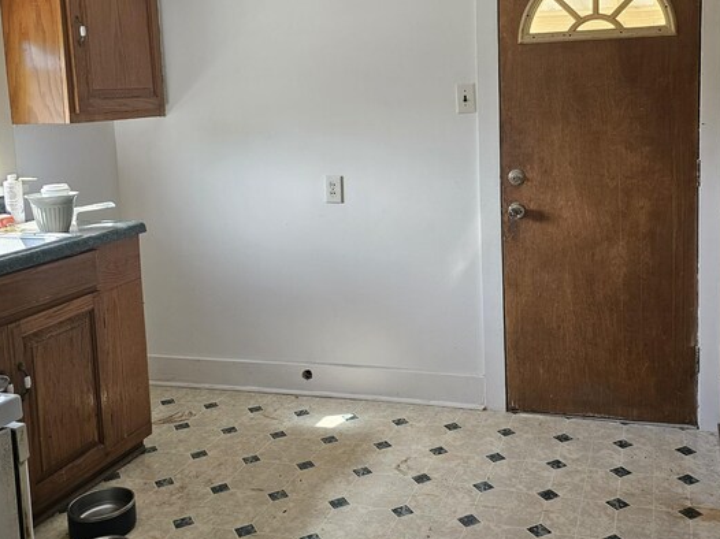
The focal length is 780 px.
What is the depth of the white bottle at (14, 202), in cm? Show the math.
Edges: (11, 174), (17, 224)
Actual span ≈ 19.8 cm
Span in the image = √((17 − 11)² + (224 − 174)²) = 50 px
Depth = focal length × actual span ÷ span in the image = 780 × 19.8 ÷ 50 = 308.9 cm
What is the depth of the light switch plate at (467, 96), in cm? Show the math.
Edges: (465, 83), (467, 114)
Actual span ≈ 12.9 cm
Span in the image = √((467 − 465)² + (114 − 83)²) = 31 px
Depth = focal length × actual span ÷ span in the image = 780 × 12.9 ÷ 31 = 324.6 cm
